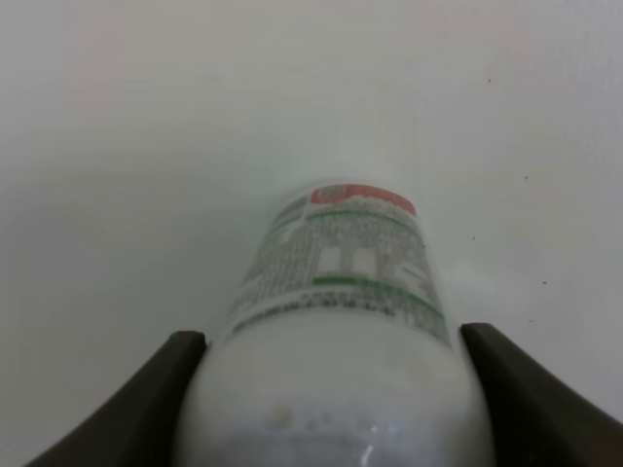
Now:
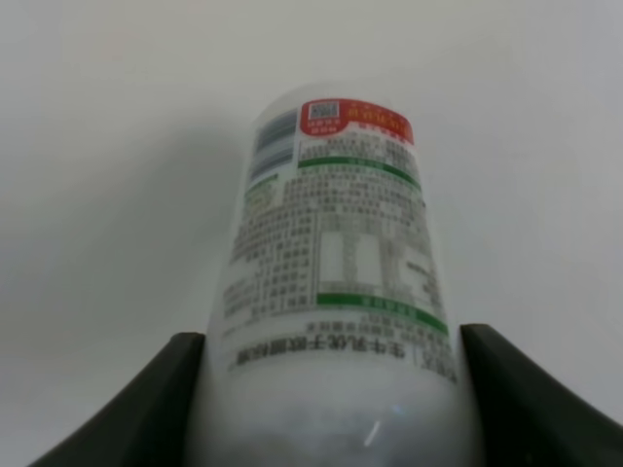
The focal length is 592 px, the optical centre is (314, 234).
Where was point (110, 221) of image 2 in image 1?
[80, 237]
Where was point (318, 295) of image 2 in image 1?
moved
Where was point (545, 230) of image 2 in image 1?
out of view
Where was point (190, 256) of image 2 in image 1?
[191, 284]
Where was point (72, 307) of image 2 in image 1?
[41, 355]
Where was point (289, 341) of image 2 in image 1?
moved
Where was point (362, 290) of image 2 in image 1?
moved
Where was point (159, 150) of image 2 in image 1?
[139, 134]
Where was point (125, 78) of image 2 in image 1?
[85, 30]
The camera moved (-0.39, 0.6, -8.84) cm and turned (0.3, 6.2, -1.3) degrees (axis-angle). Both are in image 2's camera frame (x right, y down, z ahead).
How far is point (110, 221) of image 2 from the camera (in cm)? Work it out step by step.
Same point in image 1: (80, 237)
Lens distortion: small
With the camera's turn undone = (80, 237) rotated by (-0.3, -6.2, 1.3) degrees = (2, 234)
Parallax in x = 2 − 110 = -108 px
Pixels from centre = 2 − 314 = -312 px
Depth = (focal length × move right − pixels from centre × move ahead) ÷ parallax = (592 × (-0.39) − (-312) × (-8.84)) ÷ (-108) = (-230.88 − 2758.08) ÷ (-108) = -2988.96 ÷ (-108) = 27.7 cm
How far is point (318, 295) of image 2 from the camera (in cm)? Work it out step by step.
Same point in image 1: it moved, so can't triangulate
Depth by eye ≈ 8.9 cm
